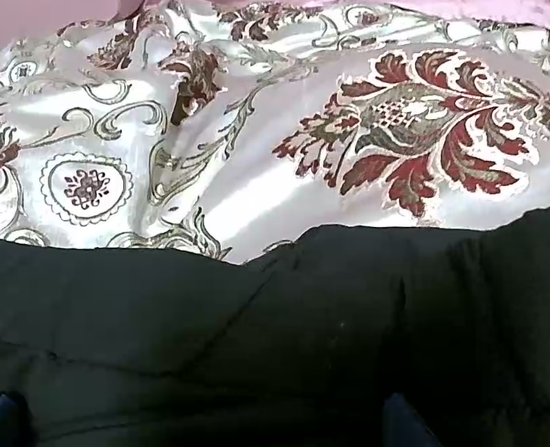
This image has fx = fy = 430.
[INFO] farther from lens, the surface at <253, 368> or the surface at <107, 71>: the surface at <107, 71>
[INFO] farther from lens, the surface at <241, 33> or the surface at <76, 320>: the surface at <241, 33>
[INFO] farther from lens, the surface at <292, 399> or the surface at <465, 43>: the surface at <465, 43>
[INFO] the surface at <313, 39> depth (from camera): 0.611 m
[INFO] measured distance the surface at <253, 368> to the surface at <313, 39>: 0.597 m
